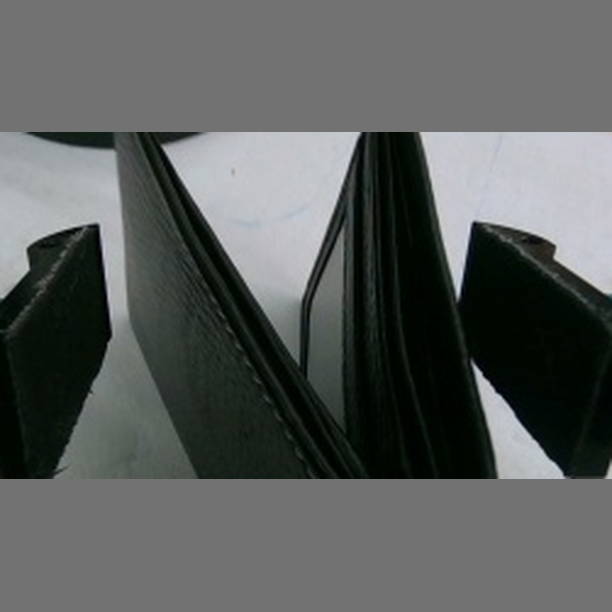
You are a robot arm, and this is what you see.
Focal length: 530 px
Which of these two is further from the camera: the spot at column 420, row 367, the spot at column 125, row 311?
The spot at column 125, row 311.
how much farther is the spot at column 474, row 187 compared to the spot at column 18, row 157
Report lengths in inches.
1.9 inches.
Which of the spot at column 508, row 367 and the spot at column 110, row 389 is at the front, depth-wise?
The spot at column 508, row 367.
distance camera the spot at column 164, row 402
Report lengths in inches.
6.4 inches.
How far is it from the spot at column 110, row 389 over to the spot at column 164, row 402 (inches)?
0.7 inches.
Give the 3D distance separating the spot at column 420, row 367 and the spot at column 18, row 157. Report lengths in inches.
8.5 inches.
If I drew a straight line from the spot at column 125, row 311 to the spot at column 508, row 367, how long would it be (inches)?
5.1 inches.
